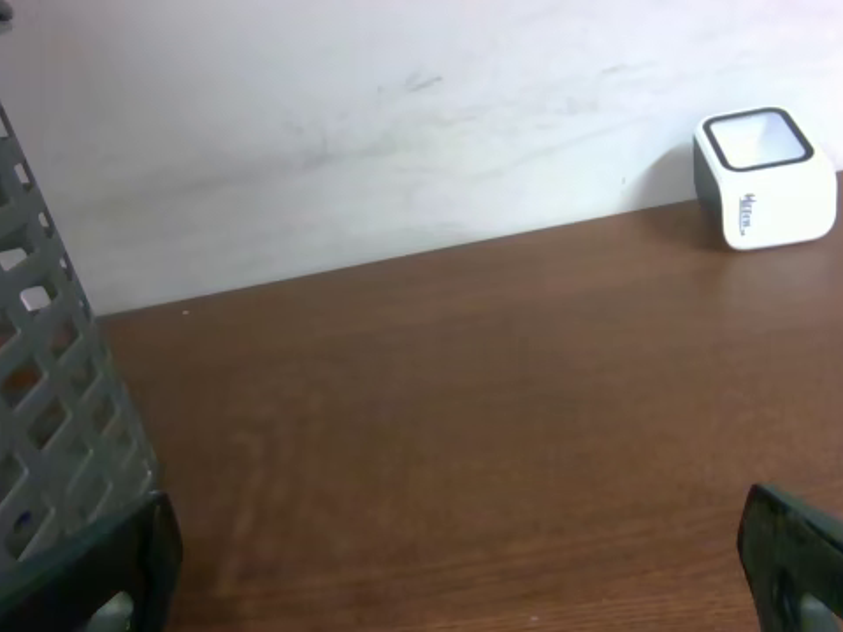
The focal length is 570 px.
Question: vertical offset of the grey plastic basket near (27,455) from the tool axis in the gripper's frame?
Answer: down by 0.080 meters

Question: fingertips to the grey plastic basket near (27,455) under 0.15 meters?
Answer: no

